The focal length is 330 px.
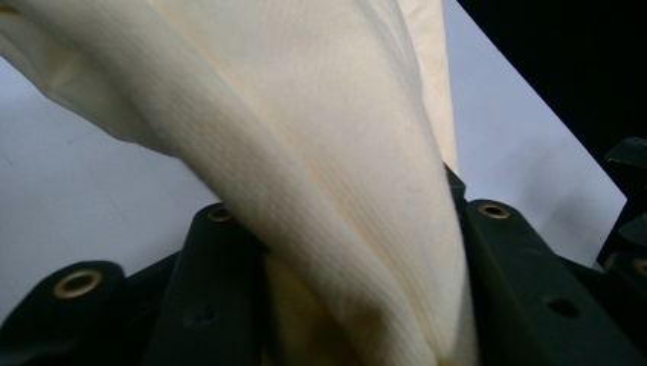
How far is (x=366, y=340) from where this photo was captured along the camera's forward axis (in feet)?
0.199

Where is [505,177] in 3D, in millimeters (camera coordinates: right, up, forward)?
(192, 5, 344)

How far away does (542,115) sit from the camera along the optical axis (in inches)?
16.20

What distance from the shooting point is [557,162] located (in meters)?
0.387

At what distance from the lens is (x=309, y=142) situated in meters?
0.063

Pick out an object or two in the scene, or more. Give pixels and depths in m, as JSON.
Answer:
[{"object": "cloth", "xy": [328, 153], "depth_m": 0.063}]

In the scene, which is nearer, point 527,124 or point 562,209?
point 562,209

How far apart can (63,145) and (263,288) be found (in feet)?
0.635

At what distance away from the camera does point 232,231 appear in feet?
0.256

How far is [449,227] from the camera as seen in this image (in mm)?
70

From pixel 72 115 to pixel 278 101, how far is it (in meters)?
0.203

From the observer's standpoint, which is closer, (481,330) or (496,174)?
(481,330)

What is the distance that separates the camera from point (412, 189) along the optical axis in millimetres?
67

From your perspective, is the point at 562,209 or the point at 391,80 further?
the point at 562,209

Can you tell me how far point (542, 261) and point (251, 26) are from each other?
74mm

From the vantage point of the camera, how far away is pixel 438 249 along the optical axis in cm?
6.7

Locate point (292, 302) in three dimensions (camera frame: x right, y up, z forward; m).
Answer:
(-0.006, -0.024, 0.066)

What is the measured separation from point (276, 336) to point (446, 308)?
0.034m
